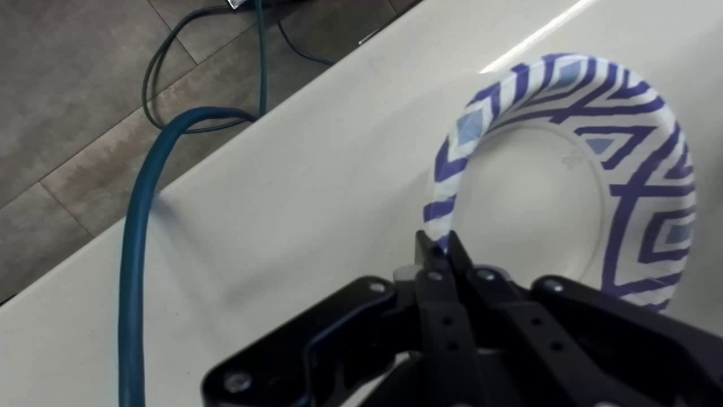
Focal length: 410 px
Give the depth of pixel (x=538, y=56) relative to the camera. Use cm. No need to be exact. 20 cm.
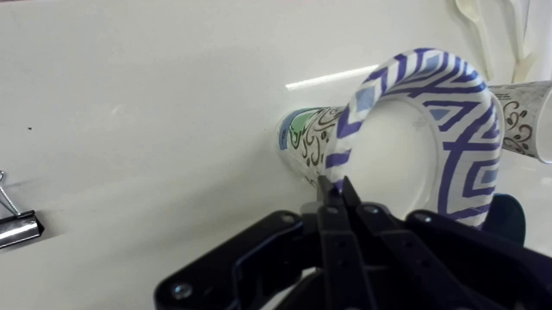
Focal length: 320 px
Give the depth of pixel (x=101, y=108) relative to the camera. Use cm. No need to be exact. 24 cm.
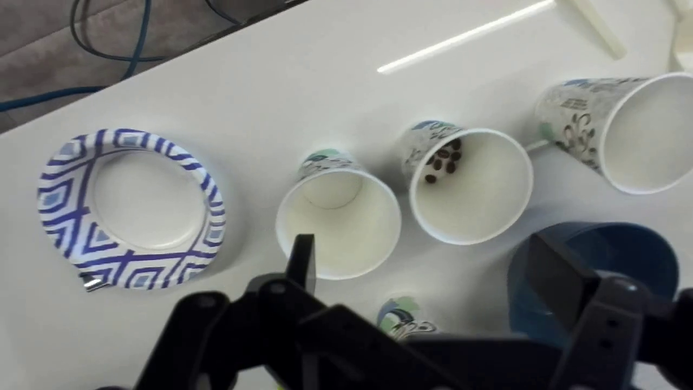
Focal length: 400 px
Give the depth of pixel (x=154, y=112) relative to the camera. Use cm. No need to be exact. 35 cm.
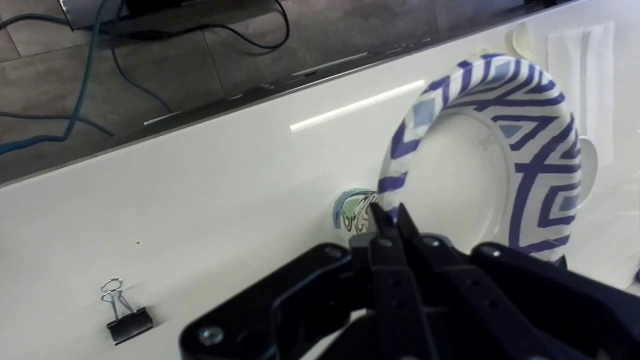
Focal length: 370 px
Give the depth of pixel (x=259, y=121) relative to the camera. Use cm. No need to be exact. 36 cm.
